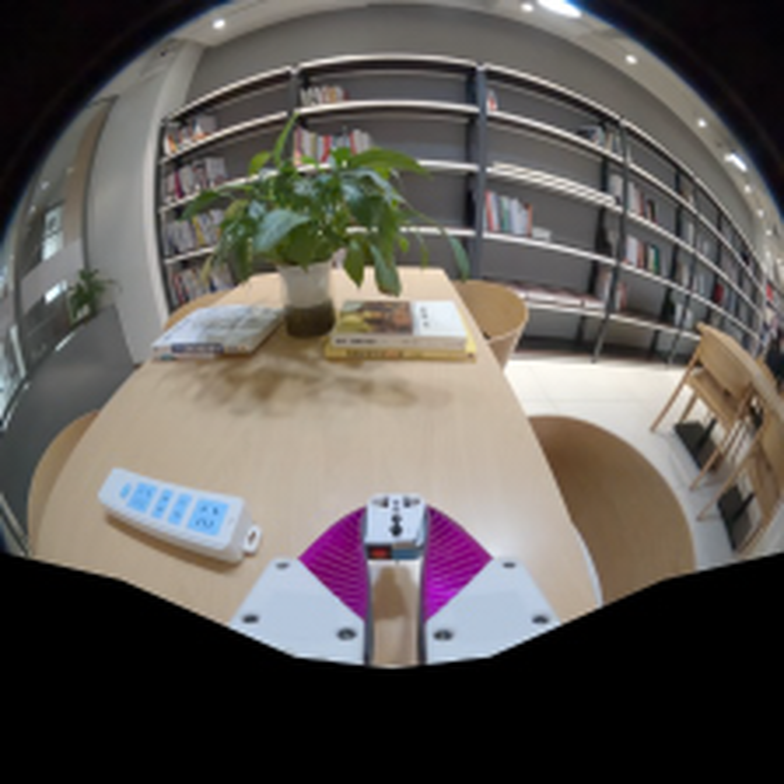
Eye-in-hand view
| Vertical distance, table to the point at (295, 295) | 8 centimeters |
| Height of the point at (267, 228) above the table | 21 centimeters |
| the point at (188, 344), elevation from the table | 3 centimeters |
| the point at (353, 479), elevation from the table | 0 centimeters |
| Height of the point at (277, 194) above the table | 26 centimeters |
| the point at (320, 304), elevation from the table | 6 centimeters |
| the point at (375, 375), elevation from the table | 0 centimeters |
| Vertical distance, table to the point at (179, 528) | 3 centimeters |
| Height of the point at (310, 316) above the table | 4 centimeters |
